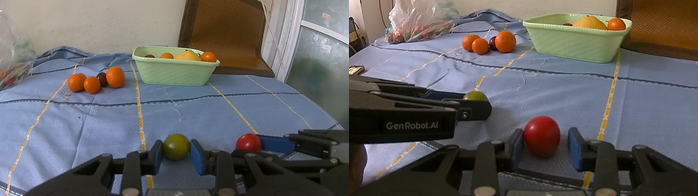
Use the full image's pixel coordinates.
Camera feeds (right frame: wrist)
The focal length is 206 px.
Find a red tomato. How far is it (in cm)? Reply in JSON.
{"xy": [541, 135], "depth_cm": 13.1}
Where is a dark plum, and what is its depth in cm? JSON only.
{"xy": [493, 43], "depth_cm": 36.2}
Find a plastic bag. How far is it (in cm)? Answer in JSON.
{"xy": [418, 7], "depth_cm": 48.0}
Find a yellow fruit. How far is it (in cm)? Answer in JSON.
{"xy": [590, 22], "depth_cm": 29.6}
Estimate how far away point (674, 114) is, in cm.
18.5
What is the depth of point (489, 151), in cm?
8.5
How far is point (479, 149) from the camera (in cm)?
8.7
